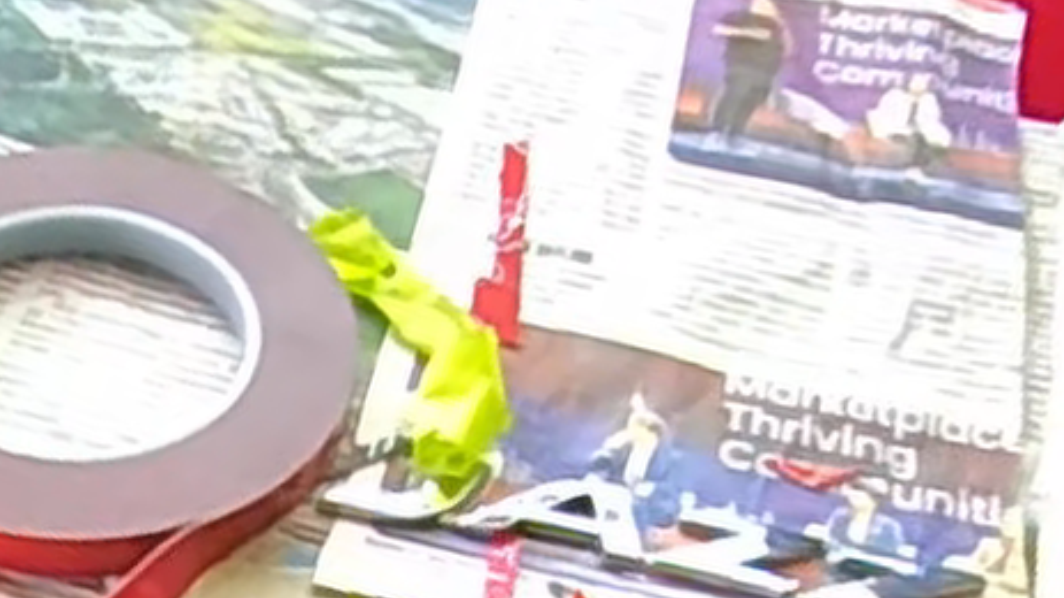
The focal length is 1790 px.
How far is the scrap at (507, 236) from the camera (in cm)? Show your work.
Edge pixels: (515, 142), (501, 346)
Real span ≈ 5.1 cm
Span in the image = sqrt((515 - 501)^2 + (346 - 142)^2) = 204 px
Depth = focal length * real span / span in the image = 1790 * 5.1 / 204 = 44.8 cm
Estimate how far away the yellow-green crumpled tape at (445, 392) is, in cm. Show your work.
Edge pixels: (349, 209), (469, 503)
Real span ≈ 7.3 cm
Span in the image = sqrt((469 - 349)^2 + (503 - 209)^2) = 318 px
Depth = focal length * real span / span in the image = 1790 * 7.3 / 318 = 41.1 cm
